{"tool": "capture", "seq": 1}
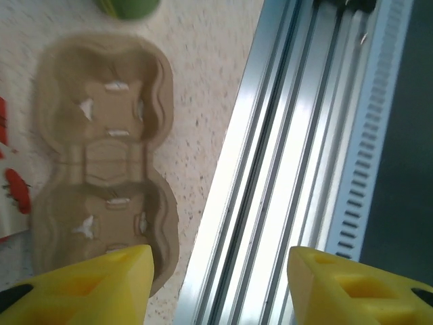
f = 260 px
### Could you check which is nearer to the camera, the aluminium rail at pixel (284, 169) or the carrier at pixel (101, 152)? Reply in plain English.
Looking at the aluminium rail at pixel (284, 169) and the carrier at pixel (101, 152), what sits nearer the lens is the carrier.

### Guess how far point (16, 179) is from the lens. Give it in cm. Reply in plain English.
The photo places point (16, 179) at a depth of 21.1 cm.

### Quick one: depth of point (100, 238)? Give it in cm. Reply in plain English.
Point (100, 238) has a depth from the camera of 23.6 cm.

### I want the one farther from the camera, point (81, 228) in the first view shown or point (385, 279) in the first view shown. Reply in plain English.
Of point (81, 228) in the first view shown and point (385, 279) in the first view shown, the more distant from the viewpoint is point (81, 228) in the first view shown.

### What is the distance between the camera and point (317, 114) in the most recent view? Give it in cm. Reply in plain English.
Point (317, 114) in the most recent view appears at a camera distance of 28.3 cm.

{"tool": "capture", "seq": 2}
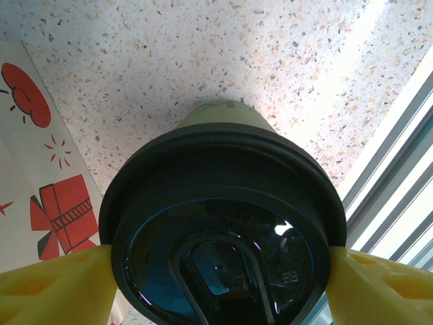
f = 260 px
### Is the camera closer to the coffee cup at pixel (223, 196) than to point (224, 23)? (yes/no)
yes

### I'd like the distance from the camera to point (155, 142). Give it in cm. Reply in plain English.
From the lens, point (155, 142) is about 8.3 cm away.

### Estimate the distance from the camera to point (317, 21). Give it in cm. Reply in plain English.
Measured from the camera, point (317, 21) is 15.8 cm away.

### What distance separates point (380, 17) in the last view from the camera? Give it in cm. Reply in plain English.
Along the camera's viewing axis, point (380, 17) in the last view is 15.5 cm out.

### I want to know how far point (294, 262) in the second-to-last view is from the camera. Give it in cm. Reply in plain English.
The photo places point (294, 262) in the second-to-last view at a depth of 8.7 cm.

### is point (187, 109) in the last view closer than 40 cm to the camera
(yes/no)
yes

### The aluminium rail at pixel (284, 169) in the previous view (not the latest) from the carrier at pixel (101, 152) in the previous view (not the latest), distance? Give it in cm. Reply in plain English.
The Euclidean distance from the aluminium rail at pixel (284, 169) in the previous view (not the latest) to the carrier at pixel (101, 152) in the previous view (not the latest) measures 17.3 cm.

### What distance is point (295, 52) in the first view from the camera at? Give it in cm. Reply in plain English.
The z-distance from the camera to point (295, 52) in the first view is 28.6 cm.

